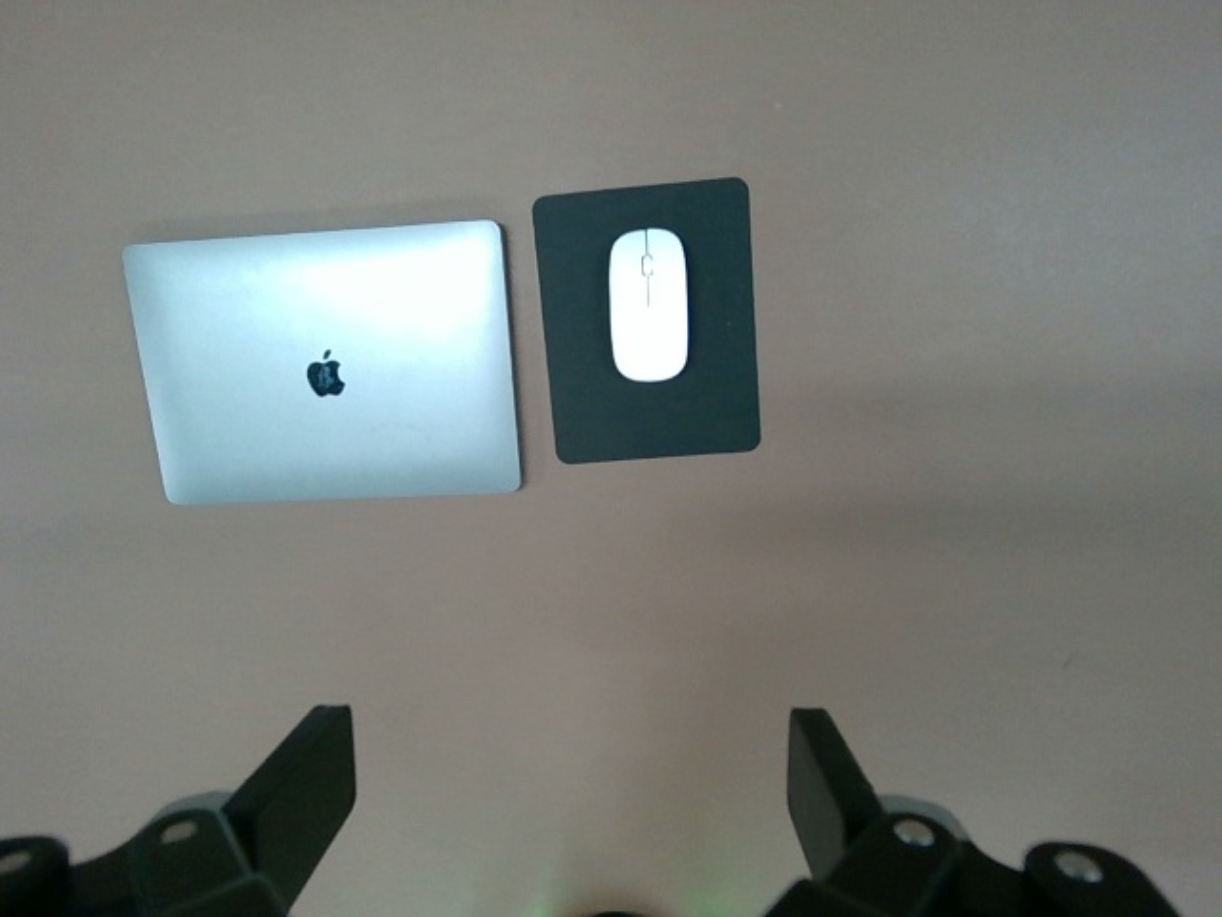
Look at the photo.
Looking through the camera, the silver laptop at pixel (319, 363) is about 23 inches away.
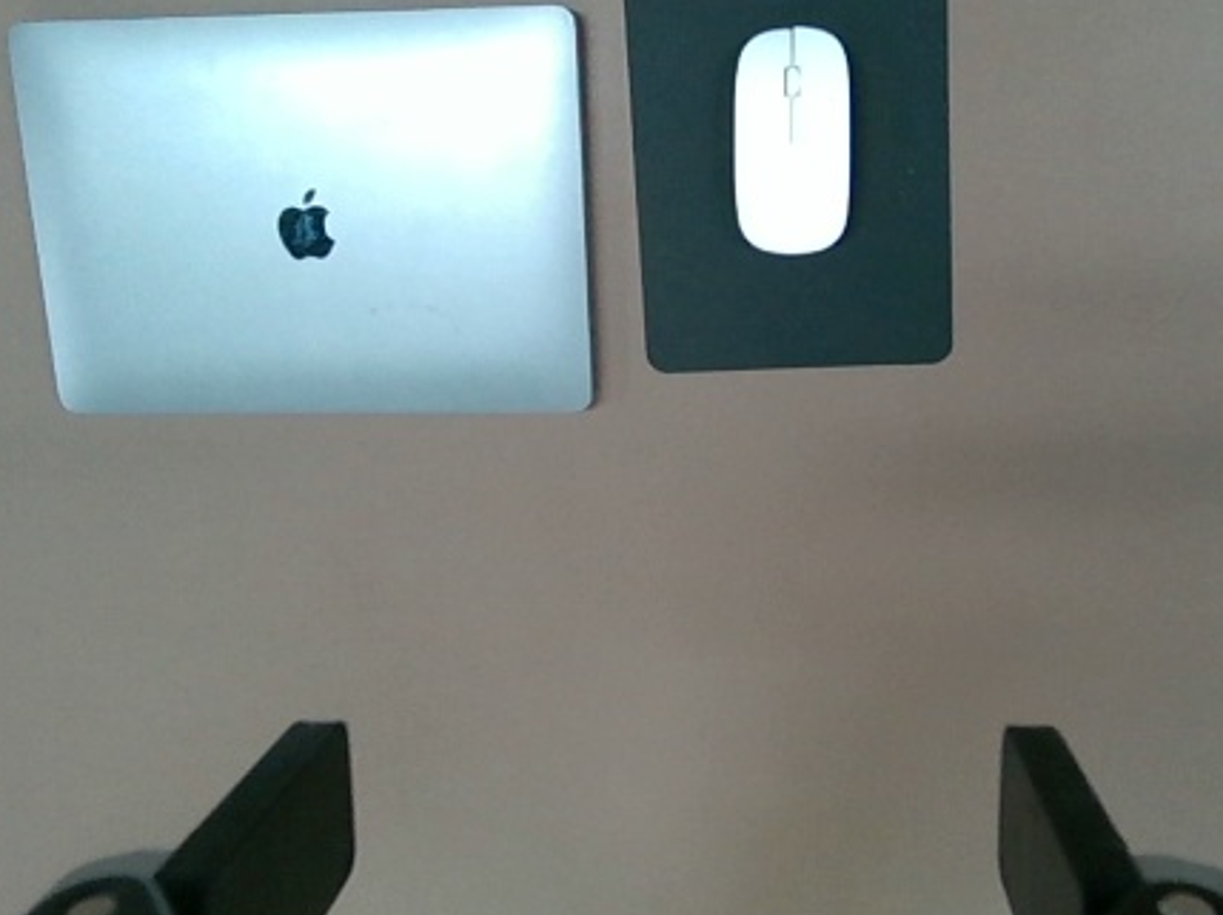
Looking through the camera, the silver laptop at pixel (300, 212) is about 23 inches away.
